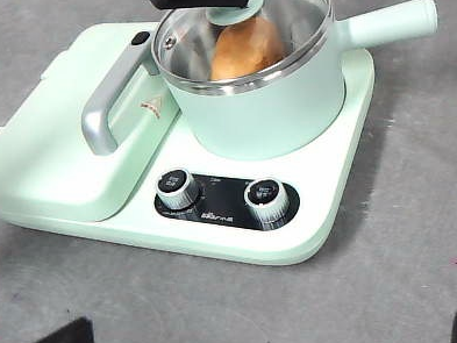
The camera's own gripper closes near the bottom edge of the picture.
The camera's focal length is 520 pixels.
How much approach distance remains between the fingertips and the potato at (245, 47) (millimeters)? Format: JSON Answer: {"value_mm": 348}
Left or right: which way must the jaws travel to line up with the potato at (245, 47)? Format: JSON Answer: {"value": "left"}
